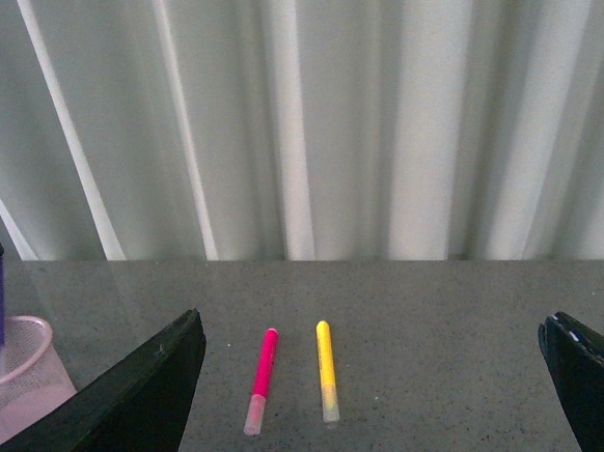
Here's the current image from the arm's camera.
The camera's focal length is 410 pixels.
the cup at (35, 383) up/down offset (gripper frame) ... 0.21 m down
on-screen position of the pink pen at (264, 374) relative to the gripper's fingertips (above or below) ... Below
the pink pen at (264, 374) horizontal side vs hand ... Left
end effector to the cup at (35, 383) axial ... 0.16 m
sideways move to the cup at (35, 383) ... 0.26 m to the left
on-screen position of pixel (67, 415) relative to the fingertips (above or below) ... Below
